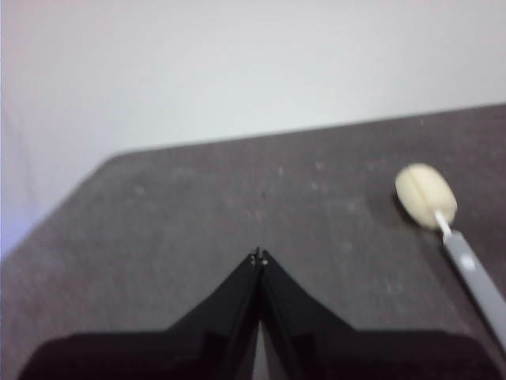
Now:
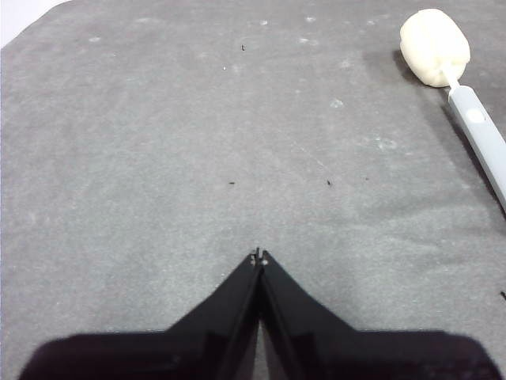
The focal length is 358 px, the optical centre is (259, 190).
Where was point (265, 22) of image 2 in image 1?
[281, 170]
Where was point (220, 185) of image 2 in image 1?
hidden
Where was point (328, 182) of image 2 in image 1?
hidden
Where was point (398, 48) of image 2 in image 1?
[395, 194]
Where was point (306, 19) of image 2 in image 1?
[316, 166]
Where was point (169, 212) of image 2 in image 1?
hidden
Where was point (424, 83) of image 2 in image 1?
[422, 227]
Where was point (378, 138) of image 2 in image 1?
[385, 280]
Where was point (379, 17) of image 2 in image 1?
[378, 163]
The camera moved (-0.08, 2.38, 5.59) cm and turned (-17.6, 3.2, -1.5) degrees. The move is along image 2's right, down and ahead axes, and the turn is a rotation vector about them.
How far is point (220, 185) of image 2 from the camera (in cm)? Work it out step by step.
In image 1: hidden, so can't triangulate
Depth by eye ≈ 27.2 cm
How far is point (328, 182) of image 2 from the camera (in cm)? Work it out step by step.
In image 1: hidden, so can't triangulate
Depth by eye ≈ 26.6 cm
